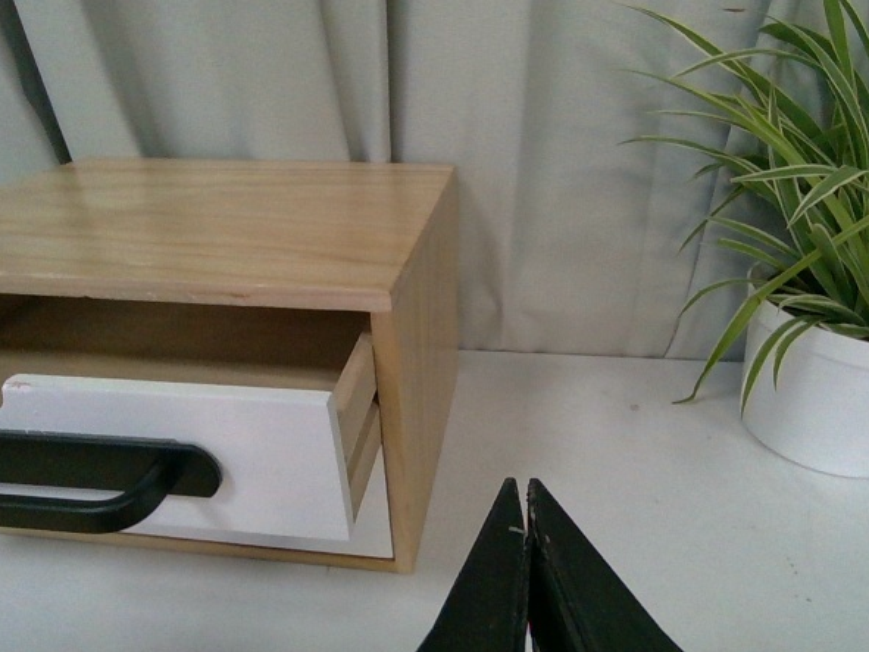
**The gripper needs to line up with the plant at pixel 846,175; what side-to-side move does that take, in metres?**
Right by 0.177 metres.

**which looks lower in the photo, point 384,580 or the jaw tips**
Point 384,580.

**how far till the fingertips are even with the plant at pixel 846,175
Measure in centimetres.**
21.1 centimetres.

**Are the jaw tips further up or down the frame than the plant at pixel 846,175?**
Down.

